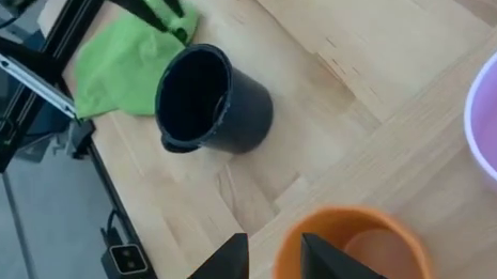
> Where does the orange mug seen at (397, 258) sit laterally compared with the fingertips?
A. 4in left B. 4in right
B
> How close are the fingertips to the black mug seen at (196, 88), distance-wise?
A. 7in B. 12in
B
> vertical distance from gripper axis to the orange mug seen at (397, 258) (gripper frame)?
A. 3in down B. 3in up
A
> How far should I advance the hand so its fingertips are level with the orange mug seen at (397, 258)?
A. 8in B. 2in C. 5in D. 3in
C
